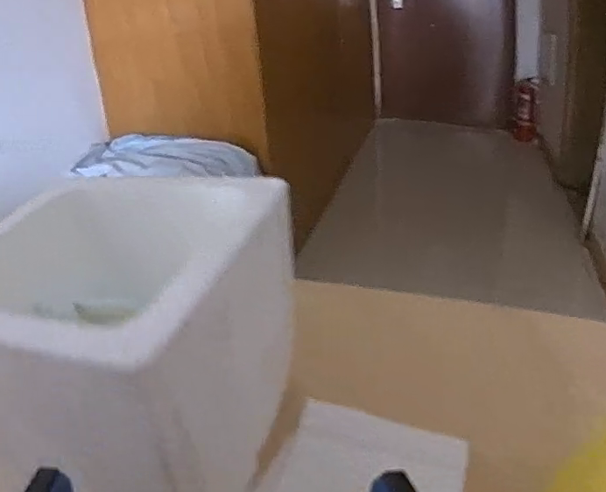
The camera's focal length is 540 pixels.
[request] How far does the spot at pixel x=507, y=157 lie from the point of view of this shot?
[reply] About 326.4 cm
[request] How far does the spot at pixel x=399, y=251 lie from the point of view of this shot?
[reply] About 216.4 cm
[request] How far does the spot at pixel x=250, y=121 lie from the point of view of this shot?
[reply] About 166.8 cm
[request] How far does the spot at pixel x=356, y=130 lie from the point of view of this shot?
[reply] About 319.1 cm
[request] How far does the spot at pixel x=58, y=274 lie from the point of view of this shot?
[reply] About 33.1 cm
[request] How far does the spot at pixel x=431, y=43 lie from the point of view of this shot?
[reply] About 368.4 cm
